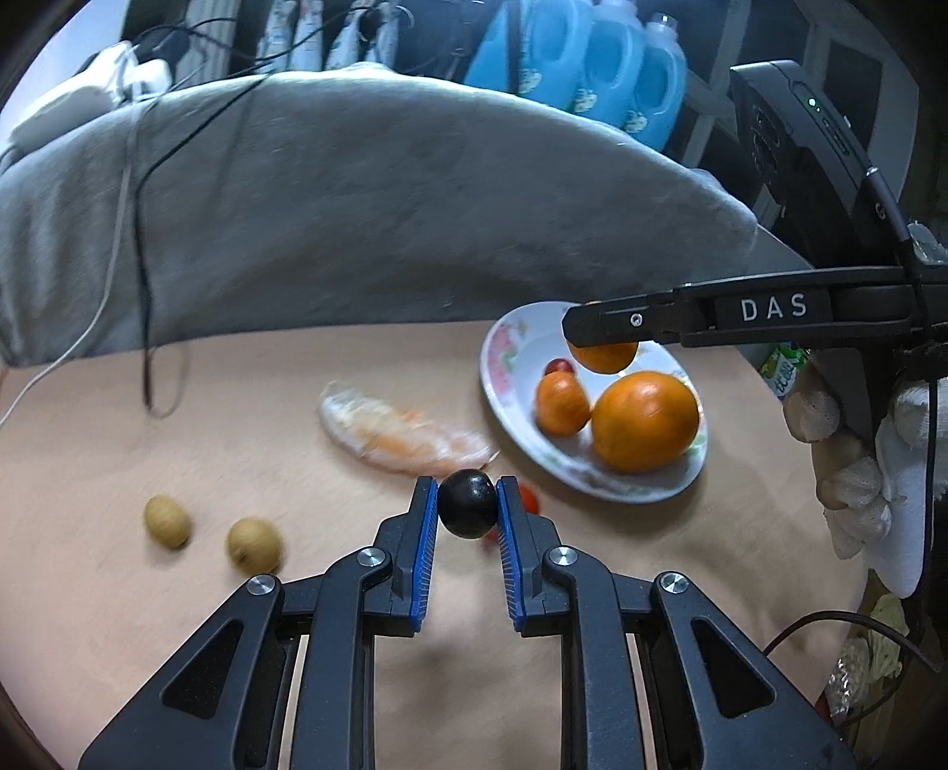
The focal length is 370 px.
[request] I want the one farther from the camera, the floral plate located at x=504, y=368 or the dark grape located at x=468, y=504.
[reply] The floral plate
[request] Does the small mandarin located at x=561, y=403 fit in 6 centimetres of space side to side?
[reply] Yes
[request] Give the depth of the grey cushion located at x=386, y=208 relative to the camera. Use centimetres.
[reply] 20.9 centimetres
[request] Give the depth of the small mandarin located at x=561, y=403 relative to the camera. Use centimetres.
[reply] 21.3 centimetres
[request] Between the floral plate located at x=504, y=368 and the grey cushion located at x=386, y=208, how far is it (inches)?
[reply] 5.2 inches
